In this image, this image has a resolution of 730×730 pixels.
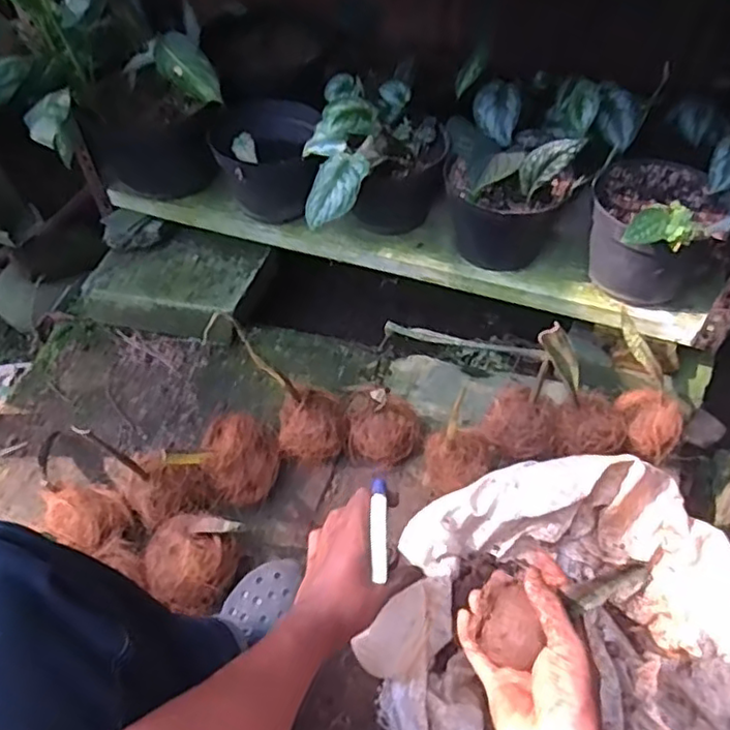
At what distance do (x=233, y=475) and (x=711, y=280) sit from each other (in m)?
0.692

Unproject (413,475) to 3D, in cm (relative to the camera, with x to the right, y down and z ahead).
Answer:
(6.8, 15.6, 93.1)

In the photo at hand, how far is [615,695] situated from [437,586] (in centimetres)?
23.1

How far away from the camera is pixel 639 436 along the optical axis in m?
0.891

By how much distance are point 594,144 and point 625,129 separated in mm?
41

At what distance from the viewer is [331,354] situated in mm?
1071

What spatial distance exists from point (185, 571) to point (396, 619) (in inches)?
10.62

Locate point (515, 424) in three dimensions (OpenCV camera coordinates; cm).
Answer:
(20.8, 8.2, 90.6)

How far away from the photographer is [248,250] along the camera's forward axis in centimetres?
114.1

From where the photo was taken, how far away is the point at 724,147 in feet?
2.801

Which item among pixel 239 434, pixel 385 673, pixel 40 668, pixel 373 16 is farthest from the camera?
pixel 373 16

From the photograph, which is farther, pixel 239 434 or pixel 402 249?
pixel 402 249

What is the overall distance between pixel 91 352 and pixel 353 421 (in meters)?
0.487

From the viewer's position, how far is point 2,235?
3.775ft

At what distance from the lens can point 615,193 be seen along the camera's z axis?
2.975ft

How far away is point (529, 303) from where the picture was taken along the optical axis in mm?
940

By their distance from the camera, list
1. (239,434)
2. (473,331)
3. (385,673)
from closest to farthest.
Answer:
(385,673)
(239,434)
(473,331)

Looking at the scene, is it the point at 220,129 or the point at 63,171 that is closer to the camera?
the point at 220,129

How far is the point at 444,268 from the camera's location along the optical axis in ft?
3.182

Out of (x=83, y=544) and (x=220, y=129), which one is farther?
(x=220, y=129)

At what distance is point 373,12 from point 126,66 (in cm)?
42.4

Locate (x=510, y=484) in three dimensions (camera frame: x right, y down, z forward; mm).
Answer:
(182, 150, 822)

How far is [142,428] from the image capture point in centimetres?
99.1
